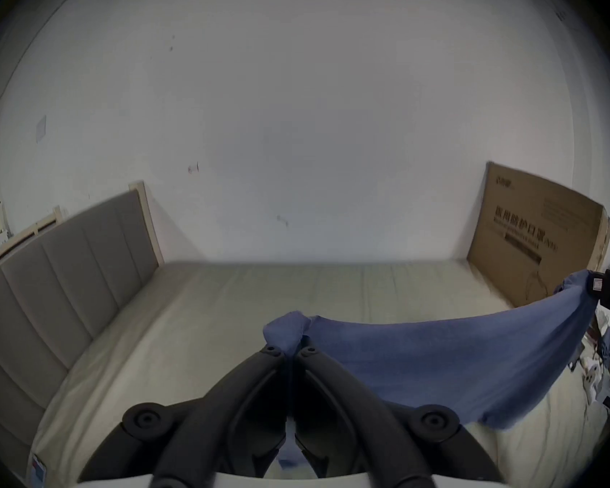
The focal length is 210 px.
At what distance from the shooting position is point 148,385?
29.1cm

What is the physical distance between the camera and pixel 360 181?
2.307 ft

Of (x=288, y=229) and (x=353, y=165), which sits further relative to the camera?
(x=288, y=229)

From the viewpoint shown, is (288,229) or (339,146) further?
(288,229)

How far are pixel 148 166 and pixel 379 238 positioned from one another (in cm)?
99.7

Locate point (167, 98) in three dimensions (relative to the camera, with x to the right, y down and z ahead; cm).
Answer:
(-51.2, -56.5, 53.3)

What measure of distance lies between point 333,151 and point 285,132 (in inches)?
6.87

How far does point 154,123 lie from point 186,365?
850 mm

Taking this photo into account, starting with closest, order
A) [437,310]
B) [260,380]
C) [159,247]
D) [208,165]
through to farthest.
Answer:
[260,380] → [437,310] → [208,165] → [159,247]

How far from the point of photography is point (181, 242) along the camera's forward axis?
796 millimetres

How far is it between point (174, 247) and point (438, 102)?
1.260m

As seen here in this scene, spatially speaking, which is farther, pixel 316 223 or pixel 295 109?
pixel 316 223

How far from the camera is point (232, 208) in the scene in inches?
29.20

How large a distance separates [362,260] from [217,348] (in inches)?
25.02

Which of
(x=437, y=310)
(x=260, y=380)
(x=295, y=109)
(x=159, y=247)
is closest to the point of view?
(x=260, y=380)

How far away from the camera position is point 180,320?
49.6cm

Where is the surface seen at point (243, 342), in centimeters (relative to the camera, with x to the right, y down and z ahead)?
(-14.7, 24.1, 44.7)

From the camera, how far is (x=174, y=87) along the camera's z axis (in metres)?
0.517

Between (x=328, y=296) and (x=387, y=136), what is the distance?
585mm

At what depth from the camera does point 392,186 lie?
709 mm

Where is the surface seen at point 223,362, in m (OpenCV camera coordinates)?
(-0.181, 0.268, 0.391)

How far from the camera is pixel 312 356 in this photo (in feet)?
0.287

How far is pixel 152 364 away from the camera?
0.345 m
